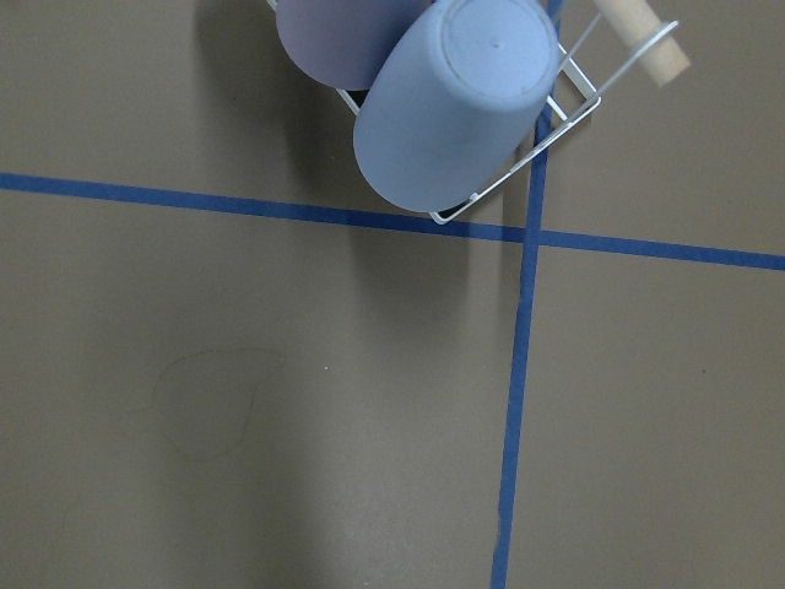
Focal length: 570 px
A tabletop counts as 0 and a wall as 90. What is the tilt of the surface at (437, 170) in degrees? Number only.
73
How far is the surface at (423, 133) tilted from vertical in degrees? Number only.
23
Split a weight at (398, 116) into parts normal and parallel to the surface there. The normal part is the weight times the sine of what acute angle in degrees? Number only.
20
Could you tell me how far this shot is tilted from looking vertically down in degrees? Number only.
4
